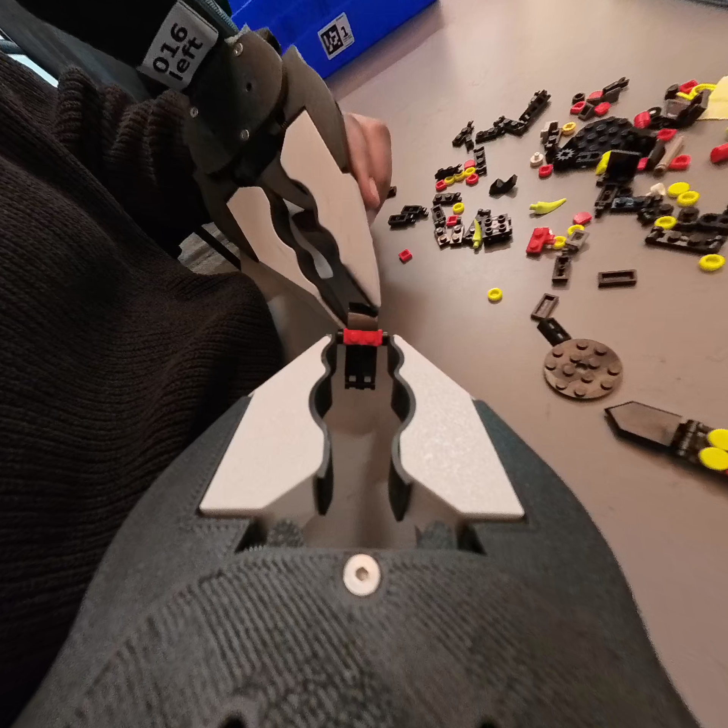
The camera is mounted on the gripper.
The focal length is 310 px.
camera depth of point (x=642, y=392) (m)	0.140
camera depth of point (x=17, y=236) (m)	0.160
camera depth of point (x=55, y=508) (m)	0.126
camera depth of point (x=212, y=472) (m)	0.071
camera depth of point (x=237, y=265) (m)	1.050
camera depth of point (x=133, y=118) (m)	0.274
